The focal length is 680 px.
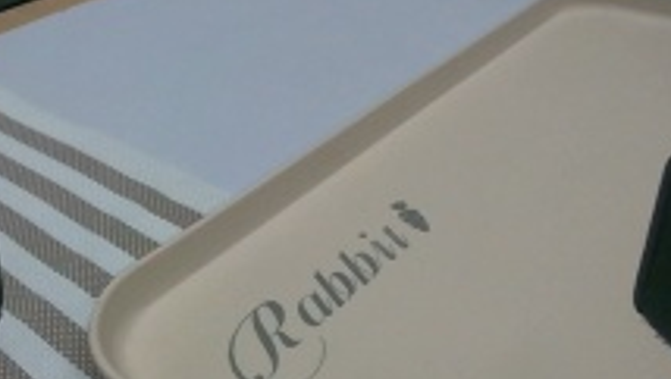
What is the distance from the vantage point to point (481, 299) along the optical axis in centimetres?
22.5

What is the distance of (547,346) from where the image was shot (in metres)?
0.208

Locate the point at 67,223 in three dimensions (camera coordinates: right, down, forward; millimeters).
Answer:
(-107, 14, 263)

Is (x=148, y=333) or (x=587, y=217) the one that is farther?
(x=587, y=217)

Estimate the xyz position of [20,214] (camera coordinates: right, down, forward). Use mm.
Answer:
(-129, 10, 268)

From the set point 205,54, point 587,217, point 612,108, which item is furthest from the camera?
point 205,54

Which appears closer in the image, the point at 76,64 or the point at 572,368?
the point at 572,368

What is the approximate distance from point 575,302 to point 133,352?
0.461 feet

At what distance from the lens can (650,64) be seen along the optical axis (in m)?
0.375

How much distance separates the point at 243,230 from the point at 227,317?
43 mm

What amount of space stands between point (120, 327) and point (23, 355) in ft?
0.106

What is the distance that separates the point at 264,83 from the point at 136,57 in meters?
0.091

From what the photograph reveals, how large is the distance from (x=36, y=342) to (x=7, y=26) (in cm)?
32.5

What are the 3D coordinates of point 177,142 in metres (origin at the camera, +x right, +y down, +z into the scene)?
(-0.075, -0.022, 0.316)

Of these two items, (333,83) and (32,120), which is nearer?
(32,120)

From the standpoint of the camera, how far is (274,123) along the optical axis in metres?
0.331

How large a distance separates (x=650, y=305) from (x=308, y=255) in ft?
0.523

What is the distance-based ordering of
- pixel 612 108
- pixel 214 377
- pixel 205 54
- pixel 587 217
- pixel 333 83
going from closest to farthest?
1. pixel 214 377
2. pixel 587 217
3. pixel 612 108
4. pixel 333 83
5. pixel 205 54

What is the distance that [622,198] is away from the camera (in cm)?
27.2

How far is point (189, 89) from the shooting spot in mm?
364

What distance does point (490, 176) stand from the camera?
286 mm

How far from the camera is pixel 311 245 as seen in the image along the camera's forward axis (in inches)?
9.76

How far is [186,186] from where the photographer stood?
0.937ft
